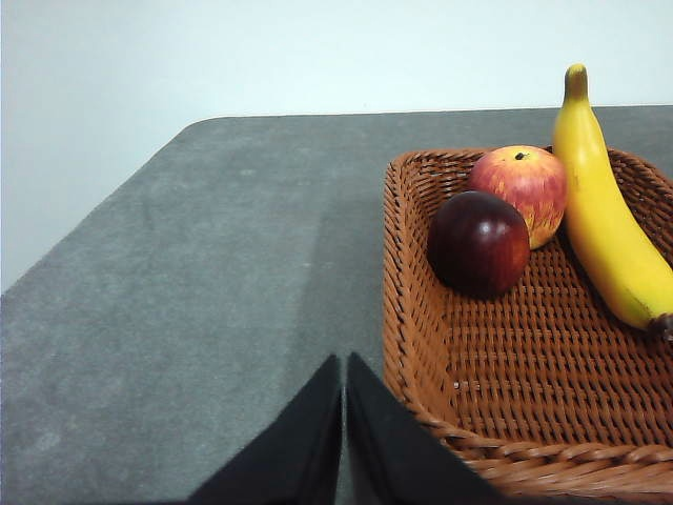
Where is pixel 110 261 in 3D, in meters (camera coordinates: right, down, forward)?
(-0.188, 0.007, 0.387)

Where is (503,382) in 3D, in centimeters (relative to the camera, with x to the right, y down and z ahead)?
(8.5, 6.9, 25.6)

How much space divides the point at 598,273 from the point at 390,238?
13.3 cm

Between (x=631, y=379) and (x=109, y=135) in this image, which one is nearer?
(x=631, y=379)

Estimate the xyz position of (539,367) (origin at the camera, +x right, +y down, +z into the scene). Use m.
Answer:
(0.108, 0.063, 0.264)

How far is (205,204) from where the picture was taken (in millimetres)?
467

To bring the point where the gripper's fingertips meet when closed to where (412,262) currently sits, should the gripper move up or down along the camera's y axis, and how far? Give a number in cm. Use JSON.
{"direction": "up", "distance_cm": 2.4}

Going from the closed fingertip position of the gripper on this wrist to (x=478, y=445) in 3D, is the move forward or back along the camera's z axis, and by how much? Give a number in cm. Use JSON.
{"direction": "forward", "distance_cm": 4.4}

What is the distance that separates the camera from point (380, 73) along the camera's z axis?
668 millimetres

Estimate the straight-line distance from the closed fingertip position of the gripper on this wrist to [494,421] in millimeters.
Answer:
146

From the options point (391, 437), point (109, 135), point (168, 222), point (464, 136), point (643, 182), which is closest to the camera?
point (391, 437)

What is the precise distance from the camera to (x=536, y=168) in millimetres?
323

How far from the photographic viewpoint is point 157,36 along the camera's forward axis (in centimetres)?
65.8

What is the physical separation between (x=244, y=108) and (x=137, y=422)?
1.771 feet

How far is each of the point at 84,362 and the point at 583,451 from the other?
27.2cm

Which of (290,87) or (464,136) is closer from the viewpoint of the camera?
(464,136)

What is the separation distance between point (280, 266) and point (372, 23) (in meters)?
0.421

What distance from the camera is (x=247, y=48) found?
659 millimetres

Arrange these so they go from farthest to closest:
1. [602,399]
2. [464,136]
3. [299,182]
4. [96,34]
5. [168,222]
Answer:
[96,34], [464,136], [299,182], [168,222], [602,399]

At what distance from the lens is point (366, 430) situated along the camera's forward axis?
0.286 ft

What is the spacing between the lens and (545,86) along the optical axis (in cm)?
67.1

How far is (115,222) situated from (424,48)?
455 mm

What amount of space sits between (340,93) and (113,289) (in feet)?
1.471

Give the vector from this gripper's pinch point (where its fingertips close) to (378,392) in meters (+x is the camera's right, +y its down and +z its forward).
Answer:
(0.006, -0.001, -0.025)

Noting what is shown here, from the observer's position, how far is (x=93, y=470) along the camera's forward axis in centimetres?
23.0

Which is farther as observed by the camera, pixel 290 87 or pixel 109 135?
pixel 109 135

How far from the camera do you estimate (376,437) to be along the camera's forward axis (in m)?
0.083
